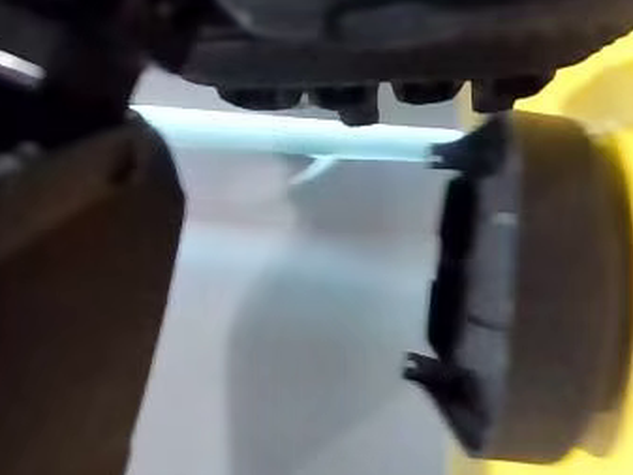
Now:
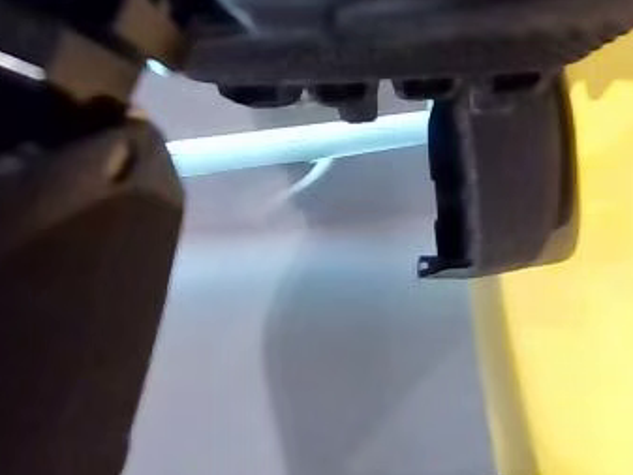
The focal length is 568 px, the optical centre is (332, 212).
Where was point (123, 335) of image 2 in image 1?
on the gripper
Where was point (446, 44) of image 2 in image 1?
on the gripper
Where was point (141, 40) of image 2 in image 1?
on the gripper
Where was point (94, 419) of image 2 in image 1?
on the gripper
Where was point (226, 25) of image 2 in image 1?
on the gripper
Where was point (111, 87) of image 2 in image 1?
on the gripper
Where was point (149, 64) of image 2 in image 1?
on the gripper
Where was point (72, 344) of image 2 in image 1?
on the gripper
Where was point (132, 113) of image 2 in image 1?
on the gripper
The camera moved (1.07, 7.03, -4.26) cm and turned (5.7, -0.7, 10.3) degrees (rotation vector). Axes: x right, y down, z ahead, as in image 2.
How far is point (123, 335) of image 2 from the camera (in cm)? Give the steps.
In image 1: it moves with the camera, so can't triangulate
Depth ≈ 7.0 cm
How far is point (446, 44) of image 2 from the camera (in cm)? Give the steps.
In image 1: it moves with the camera, so can't triangulate
Depth ≈ 6.6 cm
